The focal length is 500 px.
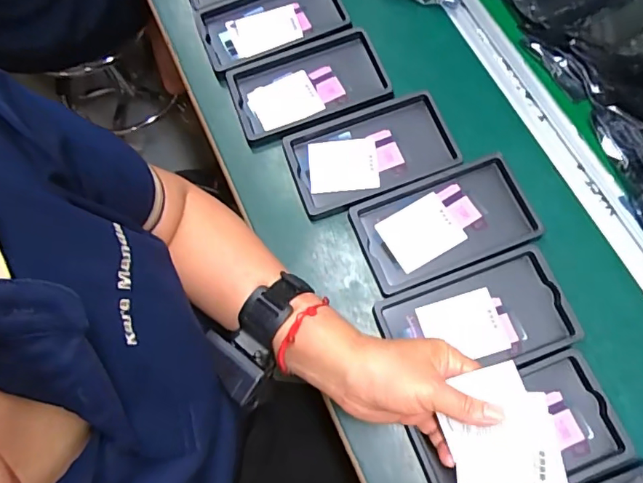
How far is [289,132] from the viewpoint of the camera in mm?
511

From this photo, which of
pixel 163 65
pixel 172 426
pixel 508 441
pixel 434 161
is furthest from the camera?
pixel 163 65

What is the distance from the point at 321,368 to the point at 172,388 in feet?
0.356

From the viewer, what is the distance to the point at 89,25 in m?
0.910

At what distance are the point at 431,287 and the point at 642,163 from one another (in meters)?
0.236

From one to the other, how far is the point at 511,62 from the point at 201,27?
34.4cm

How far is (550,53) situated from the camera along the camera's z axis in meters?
0.531

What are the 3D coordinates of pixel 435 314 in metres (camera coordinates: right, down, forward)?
(0.102, 0.066, 0.453)

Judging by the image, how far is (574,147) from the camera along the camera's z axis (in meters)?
0.508

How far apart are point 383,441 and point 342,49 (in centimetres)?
40.2

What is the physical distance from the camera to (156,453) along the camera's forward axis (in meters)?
0.284

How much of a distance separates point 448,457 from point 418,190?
0.780ft

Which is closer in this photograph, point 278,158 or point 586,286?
point 586,286

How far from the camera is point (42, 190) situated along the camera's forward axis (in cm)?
24.9

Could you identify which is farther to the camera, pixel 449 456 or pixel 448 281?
pixel 448 281

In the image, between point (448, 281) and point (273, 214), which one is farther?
point (273, 214)

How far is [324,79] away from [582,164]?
27.6 centimetres

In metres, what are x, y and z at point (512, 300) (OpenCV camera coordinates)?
(0.171, 0.052, 0.451)

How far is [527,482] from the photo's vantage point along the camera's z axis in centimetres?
33.2

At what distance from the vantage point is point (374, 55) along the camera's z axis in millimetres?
532

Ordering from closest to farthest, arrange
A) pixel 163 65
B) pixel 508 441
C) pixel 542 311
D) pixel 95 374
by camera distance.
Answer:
pixel 95 374, pixel 508 441, pixel 542 311, pixel 163 65

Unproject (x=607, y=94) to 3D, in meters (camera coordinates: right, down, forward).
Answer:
(0.285, -0.147, 0.503)

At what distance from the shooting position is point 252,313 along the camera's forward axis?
38.7cm
